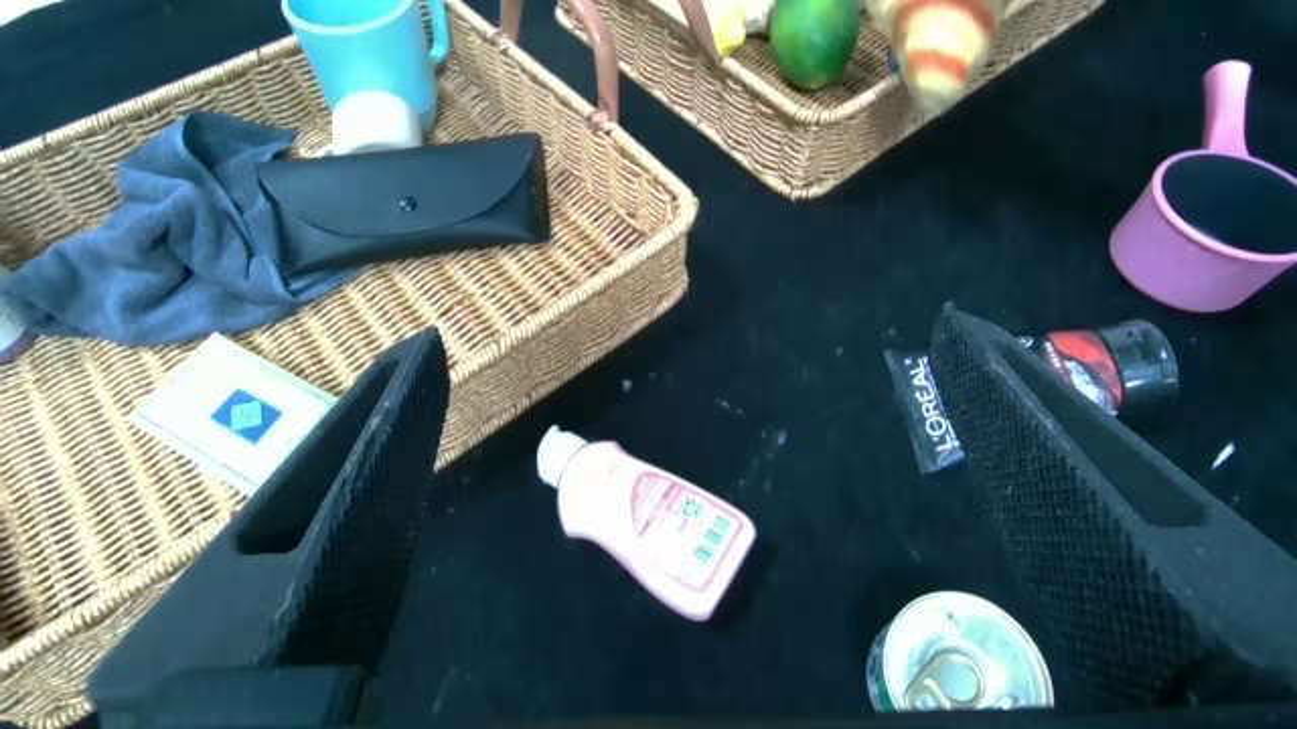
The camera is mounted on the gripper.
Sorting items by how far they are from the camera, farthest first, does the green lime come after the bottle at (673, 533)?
no
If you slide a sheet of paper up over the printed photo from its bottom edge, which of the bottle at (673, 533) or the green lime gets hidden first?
the bottle
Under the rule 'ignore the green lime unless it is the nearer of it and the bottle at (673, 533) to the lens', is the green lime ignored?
yes
